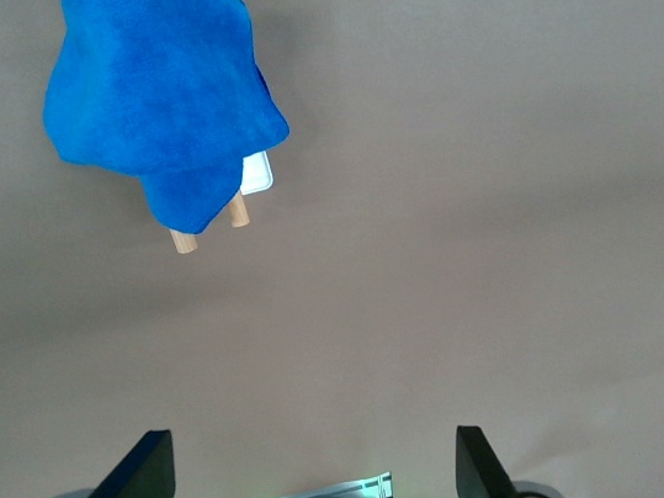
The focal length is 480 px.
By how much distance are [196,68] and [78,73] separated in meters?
0.086

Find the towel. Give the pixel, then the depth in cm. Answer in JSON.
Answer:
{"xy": [153, 95], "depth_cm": 31.0}

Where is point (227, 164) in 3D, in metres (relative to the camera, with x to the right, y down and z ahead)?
(-0.077, -0.062, 0.356)

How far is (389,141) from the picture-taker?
1.590 ft

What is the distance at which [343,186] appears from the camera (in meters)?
0.494

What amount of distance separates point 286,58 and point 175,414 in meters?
0.410

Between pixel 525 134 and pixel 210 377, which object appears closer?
pixel 525 134

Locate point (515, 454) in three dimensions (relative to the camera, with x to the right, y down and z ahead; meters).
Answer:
(0.264, 0.295, 0.671)

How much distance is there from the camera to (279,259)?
0.511m

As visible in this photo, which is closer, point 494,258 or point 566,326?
point 494,258

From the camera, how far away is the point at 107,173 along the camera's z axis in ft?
1.492

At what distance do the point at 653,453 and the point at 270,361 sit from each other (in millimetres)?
626

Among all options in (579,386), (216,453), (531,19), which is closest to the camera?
(531,19)

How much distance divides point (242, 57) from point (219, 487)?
51.4cm

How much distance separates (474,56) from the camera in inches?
18.41

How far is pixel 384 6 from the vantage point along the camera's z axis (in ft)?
1.444

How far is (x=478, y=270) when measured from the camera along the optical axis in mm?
554

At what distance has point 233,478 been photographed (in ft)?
1.980
